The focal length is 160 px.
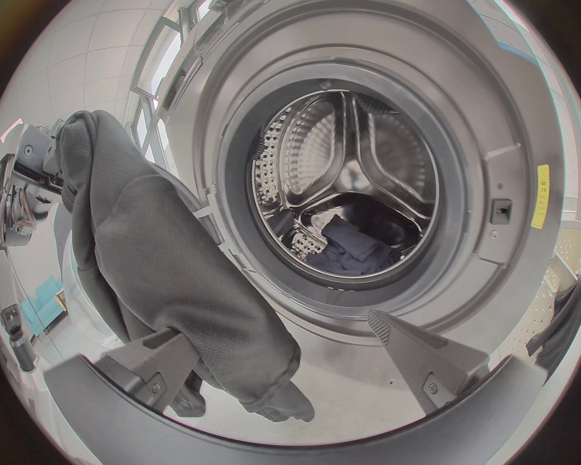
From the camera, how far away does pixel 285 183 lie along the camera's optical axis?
520mm

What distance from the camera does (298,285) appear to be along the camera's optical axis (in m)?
0.279

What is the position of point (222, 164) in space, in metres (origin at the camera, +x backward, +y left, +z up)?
(-0.207, 0.099, 0.099)

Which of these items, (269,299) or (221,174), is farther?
(269,299)

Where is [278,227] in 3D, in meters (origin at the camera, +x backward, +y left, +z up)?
(-0.448, 0.037, 0.012)

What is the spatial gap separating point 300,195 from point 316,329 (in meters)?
0.393

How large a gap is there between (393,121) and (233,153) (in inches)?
14.18

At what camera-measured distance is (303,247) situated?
1.705 ft

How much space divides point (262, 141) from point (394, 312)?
312 millimetres

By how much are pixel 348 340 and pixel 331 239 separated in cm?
21.6

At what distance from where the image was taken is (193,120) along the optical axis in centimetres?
19.7

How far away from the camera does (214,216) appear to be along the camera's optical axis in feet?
0.924

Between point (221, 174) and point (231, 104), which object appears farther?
point (221, 174)

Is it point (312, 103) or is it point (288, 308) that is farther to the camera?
point (312, 103)

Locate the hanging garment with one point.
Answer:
[170, 254]

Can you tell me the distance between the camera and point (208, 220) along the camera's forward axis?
0.898 ft

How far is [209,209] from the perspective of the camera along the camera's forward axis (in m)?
0.272

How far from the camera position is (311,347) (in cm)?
33.6
